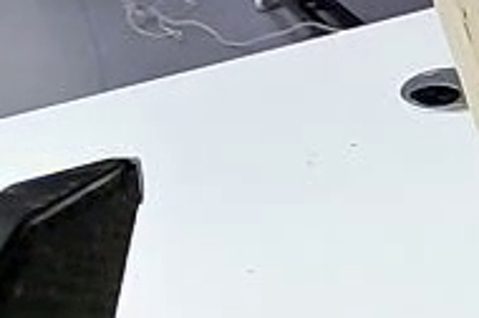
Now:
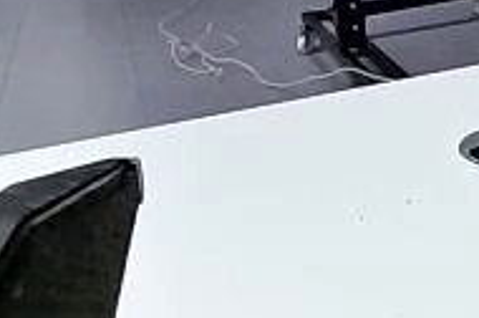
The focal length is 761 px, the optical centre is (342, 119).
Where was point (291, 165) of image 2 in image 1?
[240, 118]
